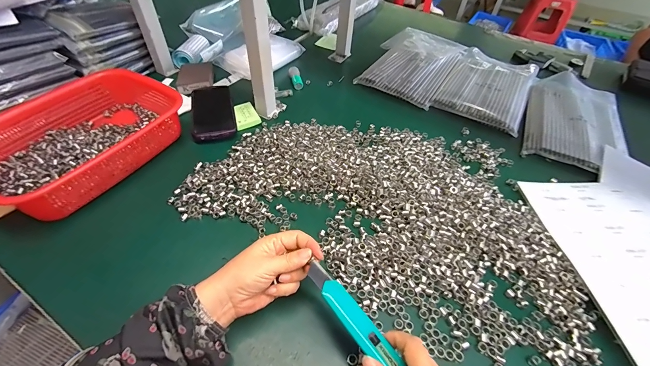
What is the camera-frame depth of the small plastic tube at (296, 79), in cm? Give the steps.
Edges: (292, 66), (299, 90)
Real span across the view ≈ 5.7 cm
Span in pixels = sqrt((299 - 292)^2 + (90 - 66)^2) = 25 px
Focal length ≈ 300 px
Depth = focal length * real span / span in pixels = 300 * 5.7 / 25 = 68.4 cm
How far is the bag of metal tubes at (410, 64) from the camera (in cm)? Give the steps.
Edges: (353, 81), (467, 47)
Real span across the view ≈ 30.8 cm
Span in pixels = sqrt((467 - 353)^2 + (81 - 47)^2) = 119 px
Depth = focal length * real span / span in pixels = 300 * 30.8 / 119 = 77.6 cm
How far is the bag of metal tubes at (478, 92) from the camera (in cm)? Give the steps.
Edges: (435, 93), (520, 125)
Real span across the view ≈ 22.0 cm
Span in pixels = sqrt((520 - 435)^2 + (125 - 93)^2) = 91 px
Depth = focal length * real span / span in pixels = 300 * 22.0 / 91 = 72.5 cm
